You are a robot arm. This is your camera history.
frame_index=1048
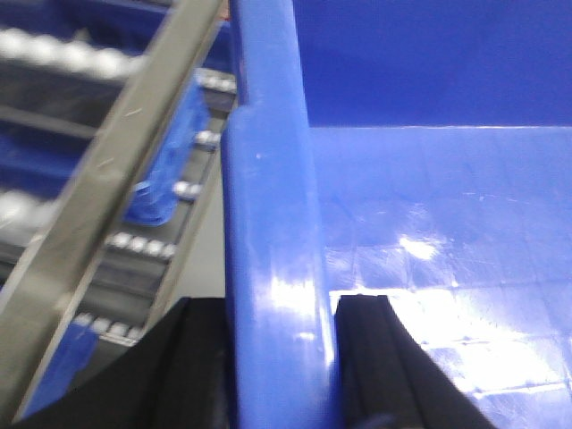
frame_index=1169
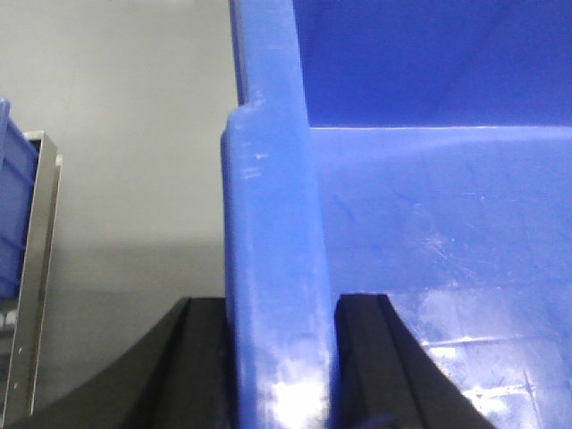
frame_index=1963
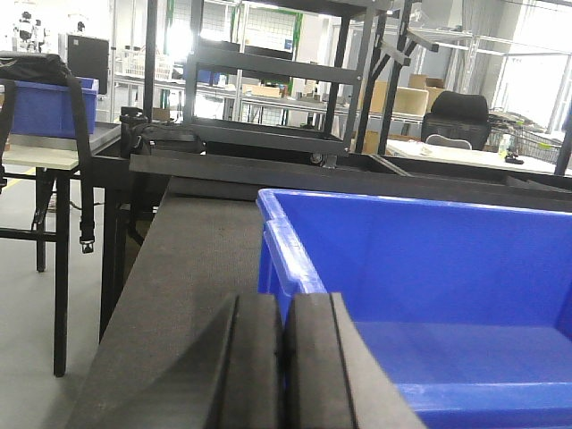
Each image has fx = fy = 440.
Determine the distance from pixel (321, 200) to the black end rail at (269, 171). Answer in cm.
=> 51.5 centimeters
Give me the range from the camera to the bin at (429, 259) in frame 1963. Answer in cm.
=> 56.4 centimeters
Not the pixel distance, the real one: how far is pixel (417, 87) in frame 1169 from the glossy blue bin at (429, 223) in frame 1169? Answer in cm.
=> 9.1 centimeters
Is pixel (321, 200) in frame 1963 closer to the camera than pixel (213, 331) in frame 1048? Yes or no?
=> No
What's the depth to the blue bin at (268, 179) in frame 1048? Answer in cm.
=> 9.8 centimeters
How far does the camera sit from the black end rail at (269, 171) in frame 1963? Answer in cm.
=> 102.9 centimeters
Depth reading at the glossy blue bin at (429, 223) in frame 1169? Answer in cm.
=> 29.8 centimeters
